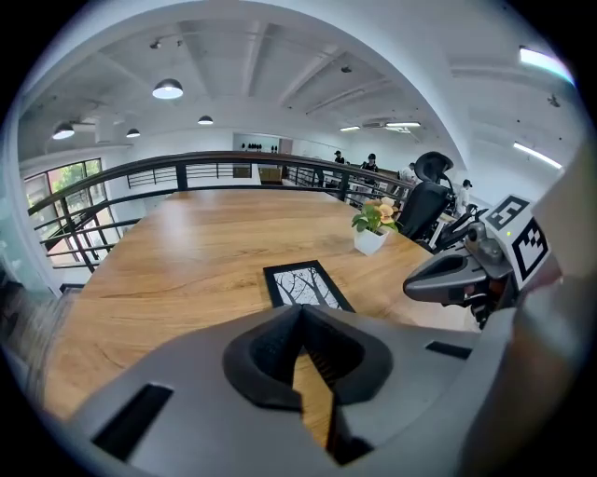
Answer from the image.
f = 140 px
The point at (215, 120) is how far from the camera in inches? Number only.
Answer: 146.1
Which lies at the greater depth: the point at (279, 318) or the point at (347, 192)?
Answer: point at (347, 192)
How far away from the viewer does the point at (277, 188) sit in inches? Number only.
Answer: 37.4
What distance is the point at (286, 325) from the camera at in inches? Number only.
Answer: 3.4
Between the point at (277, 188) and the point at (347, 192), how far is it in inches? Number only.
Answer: 26.9
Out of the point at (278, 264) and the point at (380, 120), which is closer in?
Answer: point at (278, 264)
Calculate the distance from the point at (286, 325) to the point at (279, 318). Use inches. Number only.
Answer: 0.3
